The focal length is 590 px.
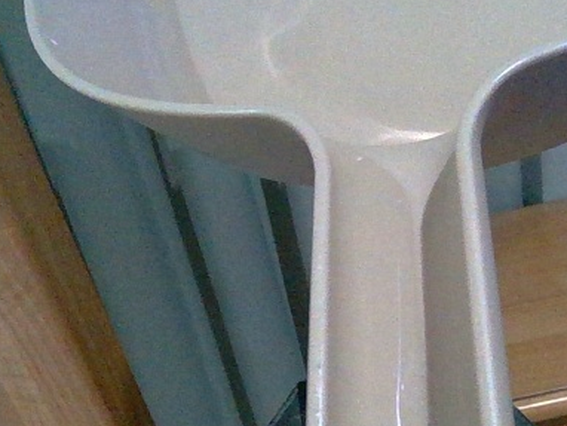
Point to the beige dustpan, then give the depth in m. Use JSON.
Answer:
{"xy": [386, 2], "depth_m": 0.195}

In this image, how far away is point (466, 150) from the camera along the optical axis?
90mm

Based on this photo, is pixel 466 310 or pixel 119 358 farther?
pixel 119 358

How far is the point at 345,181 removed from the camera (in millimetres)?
103

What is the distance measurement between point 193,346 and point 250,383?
103 mm

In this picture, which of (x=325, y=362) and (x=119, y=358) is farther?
(x=119, y=358)

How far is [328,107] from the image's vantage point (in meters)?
0.190

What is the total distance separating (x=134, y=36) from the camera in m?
0.212

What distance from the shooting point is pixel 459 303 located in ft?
0.271

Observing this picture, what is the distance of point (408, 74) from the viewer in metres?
0.184

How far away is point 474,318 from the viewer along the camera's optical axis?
0.077m

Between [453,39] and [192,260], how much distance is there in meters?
0.717

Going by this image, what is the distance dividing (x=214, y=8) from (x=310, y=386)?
0.172m

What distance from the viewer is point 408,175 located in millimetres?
113

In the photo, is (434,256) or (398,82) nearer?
(434,256)

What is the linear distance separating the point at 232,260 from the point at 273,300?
87 mm

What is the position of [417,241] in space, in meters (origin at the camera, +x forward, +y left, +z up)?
(0.105, -0.024, -0.005)

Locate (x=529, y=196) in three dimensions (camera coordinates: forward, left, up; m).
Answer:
(0.833, -0.355, 0.025)
